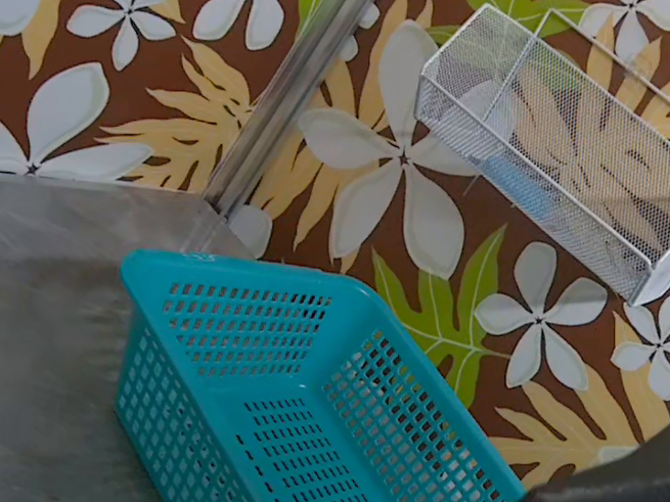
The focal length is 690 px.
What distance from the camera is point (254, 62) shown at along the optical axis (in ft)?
2.704

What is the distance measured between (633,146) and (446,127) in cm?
19.2

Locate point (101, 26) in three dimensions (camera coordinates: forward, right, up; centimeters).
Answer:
(68.3, -18.4, 17.5)

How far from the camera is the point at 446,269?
29.90 inches

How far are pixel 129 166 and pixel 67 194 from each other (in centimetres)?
10.8

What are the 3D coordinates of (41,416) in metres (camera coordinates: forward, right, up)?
(0.501, -0.180, -0.104)

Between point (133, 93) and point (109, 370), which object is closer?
point (109, 370)

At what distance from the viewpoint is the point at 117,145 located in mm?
782

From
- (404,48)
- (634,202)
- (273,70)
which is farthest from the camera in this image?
(273,70)

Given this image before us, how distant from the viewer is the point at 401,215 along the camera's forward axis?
2.610ft

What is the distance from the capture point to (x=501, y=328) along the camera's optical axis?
28.30 inches

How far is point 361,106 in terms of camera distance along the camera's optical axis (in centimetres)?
82.7

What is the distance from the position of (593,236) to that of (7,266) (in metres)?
0.451

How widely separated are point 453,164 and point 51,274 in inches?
15.19

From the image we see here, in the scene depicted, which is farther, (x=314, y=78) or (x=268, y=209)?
(x=268, y=209)

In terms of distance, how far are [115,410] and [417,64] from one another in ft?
1.511

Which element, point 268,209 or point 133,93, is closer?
point 133,93

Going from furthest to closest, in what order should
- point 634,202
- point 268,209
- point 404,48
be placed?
1. point 268,209
2. point 404,48
3. point 634,202

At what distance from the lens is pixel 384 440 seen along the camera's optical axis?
0.626 meters

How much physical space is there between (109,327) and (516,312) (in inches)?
14.80

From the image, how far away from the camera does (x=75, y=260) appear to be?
25.54 inches

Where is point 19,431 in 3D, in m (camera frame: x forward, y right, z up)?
(0.484, -0.186, -0.109)

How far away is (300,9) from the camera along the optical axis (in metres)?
0.811
